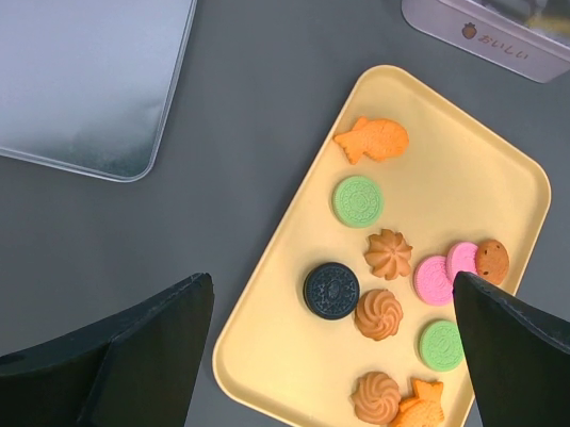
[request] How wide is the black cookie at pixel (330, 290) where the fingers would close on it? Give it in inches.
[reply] About 1.8in.
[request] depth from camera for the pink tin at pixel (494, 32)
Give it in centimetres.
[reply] About 36.7cm.
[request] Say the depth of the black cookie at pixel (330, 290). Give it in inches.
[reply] About 13.0in.
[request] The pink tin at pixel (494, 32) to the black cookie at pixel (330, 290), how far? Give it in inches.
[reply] About 10.6in.
